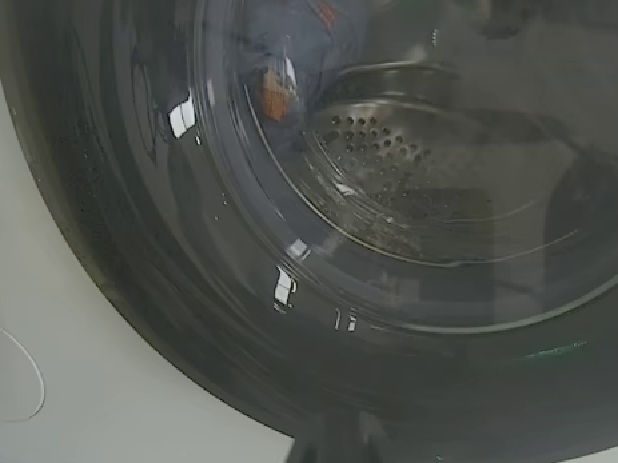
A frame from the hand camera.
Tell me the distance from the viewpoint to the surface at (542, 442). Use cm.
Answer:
39.8 centimetres
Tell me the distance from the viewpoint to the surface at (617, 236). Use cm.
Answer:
37.6 centimetres
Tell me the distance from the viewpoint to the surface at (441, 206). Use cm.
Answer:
41.3 centimetres
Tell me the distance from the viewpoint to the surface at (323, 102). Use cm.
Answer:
41.9 centimetres
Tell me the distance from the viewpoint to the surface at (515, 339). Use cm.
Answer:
40.1 centimetres
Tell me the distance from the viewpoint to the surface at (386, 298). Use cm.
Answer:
42.9 centimetres
